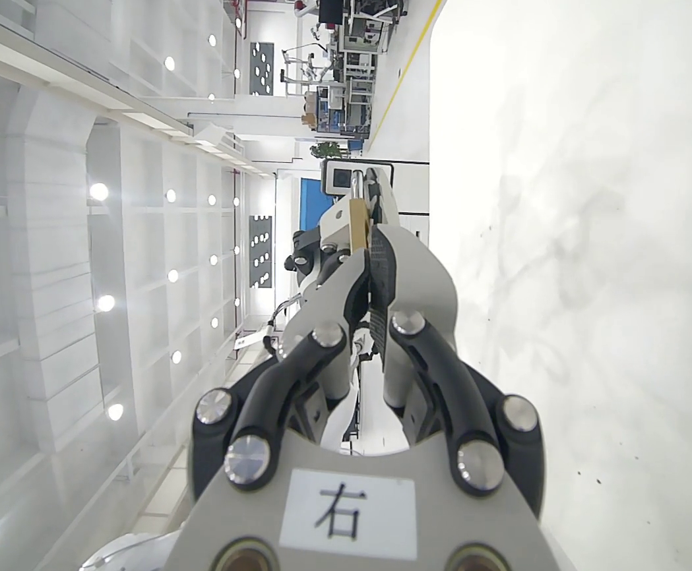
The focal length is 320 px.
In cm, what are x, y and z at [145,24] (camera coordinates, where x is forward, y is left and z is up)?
(357.0, 258.1, 332.8)

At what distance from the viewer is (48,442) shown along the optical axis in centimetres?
305.7

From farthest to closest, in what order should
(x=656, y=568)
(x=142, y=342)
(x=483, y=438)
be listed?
(x=142, y=342), (x=656, y=568), (x=483, y=438)

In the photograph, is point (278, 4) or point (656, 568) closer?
point (656, 568)

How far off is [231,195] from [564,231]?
6.816m

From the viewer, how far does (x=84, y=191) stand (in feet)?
10.468

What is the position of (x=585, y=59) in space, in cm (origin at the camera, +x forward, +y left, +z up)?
(17.5, -15.4, 14.3)

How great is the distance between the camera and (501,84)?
0.277 metres

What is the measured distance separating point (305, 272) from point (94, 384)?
14.730ft

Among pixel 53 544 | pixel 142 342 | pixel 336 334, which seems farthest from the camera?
pixel 142 342

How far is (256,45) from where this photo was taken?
5730mm

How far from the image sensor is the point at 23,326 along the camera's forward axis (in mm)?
2779

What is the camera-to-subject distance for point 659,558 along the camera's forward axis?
153 mm

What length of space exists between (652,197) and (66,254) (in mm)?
4179

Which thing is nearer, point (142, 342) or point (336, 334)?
point (336, 334)

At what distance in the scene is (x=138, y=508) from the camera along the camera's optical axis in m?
4.232

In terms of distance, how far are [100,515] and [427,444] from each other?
16.914ft

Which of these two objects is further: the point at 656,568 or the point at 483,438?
the point at 656,568

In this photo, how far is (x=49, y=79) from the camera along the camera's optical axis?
244.8 centimetres

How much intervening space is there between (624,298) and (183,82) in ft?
19.479

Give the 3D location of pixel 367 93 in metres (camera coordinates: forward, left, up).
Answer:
(5.184, -0.415, 3.374)

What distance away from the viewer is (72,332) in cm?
326.6

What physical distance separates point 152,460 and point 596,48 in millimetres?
5828
